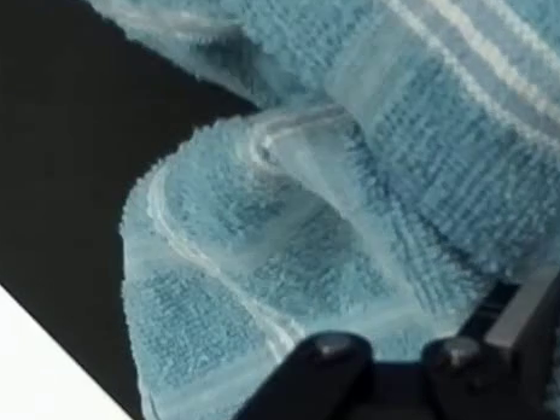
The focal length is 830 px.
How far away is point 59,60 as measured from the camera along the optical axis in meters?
0.285

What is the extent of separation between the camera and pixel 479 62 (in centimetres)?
15.2

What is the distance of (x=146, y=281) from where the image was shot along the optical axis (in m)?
0.251

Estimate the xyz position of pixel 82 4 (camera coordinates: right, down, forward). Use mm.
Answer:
(-62, -66, 279)

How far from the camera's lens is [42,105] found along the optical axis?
0.291 meters

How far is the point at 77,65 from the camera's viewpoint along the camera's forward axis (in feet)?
0.931

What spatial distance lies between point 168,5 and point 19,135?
11.1 centimetres

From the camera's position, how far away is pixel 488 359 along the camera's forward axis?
118 millimetres

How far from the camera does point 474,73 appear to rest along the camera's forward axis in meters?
0.152

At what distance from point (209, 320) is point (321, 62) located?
103mm

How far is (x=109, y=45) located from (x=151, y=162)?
0.040m

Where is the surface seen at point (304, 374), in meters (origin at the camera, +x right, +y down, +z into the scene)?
(0.004, 0.024, 0.121)

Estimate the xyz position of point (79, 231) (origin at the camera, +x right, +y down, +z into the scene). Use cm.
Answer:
(-6.7, 0.7, 29.5)

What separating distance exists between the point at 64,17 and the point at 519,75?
178 mm

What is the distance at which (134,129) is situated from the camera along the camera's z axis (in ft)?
0.923

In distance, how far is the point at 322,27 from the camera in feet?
0.552

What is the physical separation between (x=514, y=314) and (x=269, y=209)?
0.094 m
